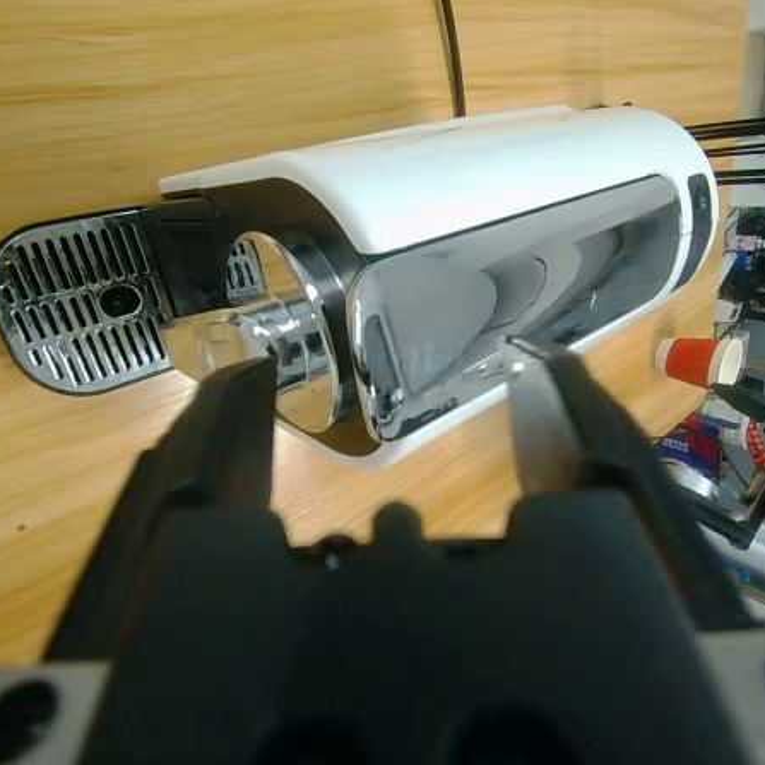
Q: Is the cup at (699,361) nearer to the camera than the coffee machine, or the other way round?
1: the cup
2: the coffee machine
A: 2
Q: Can you measure the coffee machine at (375,264) to the cup at (699,361)?
1: 20.7 cm
2: 72.2 cm
3: 31.4 cm
4: 47.6 cm
A: 2
Q: Ignore everything else; how wide is the cup at (699,361)?
1: 29.9 cm
2: 14.0 cm
3: 6.5 cm
4: 3.1 cm
A: 3
